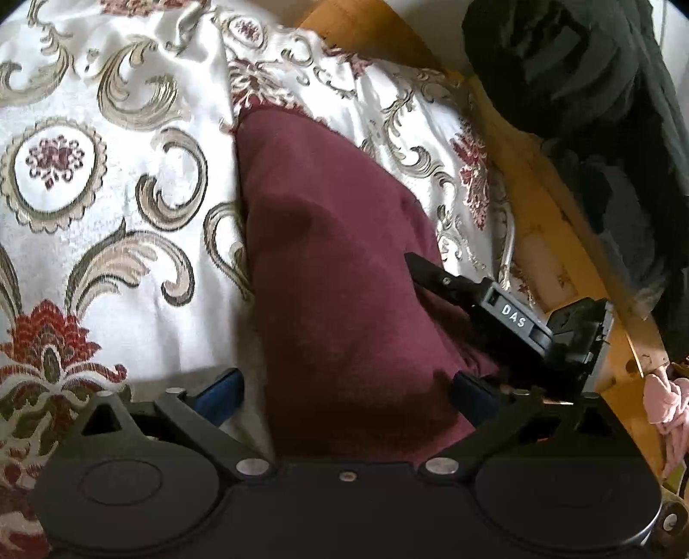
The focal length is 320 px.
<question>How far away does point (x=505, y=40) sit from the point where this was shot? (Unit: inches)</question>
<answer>9.6 inches</answer>
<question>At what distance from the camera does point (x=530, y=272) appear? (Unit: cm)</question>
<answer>51.6 centimeters</answer>
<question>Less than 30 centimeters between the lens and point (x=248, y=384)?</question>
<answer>yes</answer>
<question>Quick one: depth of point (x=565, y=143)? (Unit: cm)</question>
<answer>39.7 centimeters</answer>
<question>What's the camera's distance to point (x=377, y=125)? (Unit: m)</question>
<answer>0.336 meters</answer>
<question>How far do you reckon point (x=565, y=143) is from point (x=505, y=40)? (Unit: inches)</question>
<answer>9.5 inches</answer>
